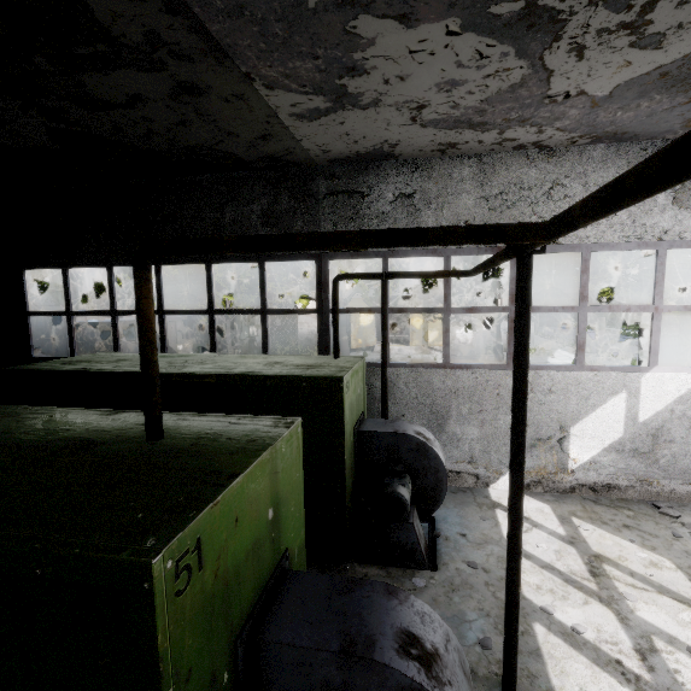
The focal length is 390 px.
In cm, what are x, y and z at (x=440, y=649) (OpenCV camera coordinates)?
(66, 208, 263)

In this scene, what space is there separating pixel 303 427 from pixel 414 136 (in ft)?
17.4

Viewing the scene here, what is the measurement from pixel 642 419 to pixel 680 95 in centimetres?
554

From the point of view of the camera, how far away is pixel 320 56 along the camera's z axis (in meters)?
4.48

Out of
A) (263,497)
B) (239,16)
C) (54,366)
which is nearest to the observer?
(263,497)

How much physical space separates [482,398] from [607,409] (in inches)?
94.0

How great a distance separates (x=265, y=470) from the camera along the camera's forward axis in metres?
2.84

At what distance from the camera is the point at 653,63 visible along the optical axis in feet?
15.1

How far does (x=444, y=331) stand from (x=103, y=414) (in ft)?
20.4

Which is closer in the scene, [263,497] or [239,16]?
[263,497]

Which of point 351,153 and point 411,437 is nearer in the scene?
point 411,437

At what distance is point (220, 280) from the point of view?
19.3 m

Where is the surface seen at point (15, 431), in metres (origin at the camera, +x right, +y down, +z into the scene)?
(-2.87, 0.74, 3.44)

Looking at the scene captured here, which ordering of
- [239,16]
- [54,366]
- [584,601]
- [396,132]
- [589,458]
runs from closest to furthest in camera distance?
1. [239,16]
2. [584,601]
3. [396,132]
4. [54,366]
5. [589,458]

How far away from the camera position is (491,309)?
25.7 feet

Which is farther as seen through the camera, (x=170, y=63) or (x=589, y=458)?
(x=589, y=458)

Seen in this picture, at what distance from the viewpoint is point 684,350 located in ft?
29.1

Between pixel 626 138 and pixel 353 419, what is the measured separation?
6983mm

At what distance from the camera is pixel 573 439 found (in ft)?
25.5

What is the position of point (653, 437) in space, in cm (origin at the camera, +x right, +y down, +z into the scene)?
(608, 181, 746)

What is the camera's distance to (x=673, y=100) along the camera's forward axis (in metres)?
5.47

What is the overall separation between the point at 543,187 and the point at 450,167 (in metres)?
1.82

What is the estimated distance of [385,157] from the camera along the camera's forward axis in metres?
7.69
